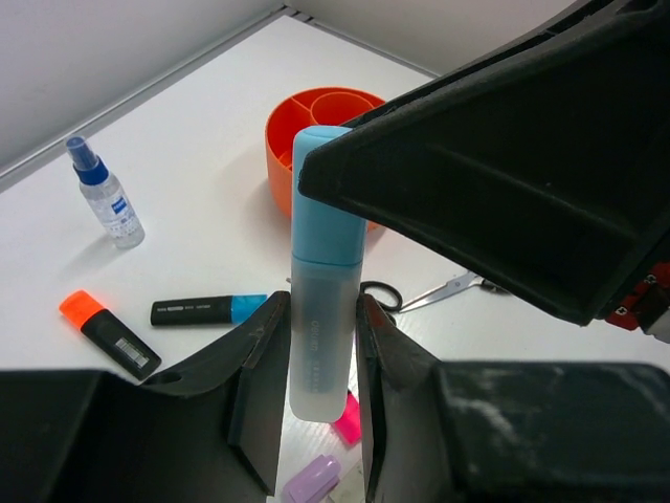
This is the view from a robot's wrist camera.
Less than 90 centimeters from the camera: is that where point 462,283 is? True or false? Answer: true
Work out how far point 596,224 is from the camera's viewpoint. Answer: 9 centimeters
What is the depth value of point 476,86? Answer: 8 centimeters
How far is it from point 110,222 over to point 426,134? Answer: 37 centimeters
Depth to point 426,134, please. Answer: 9 centimeters
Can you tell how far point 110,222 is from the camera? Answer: 38 centimeters
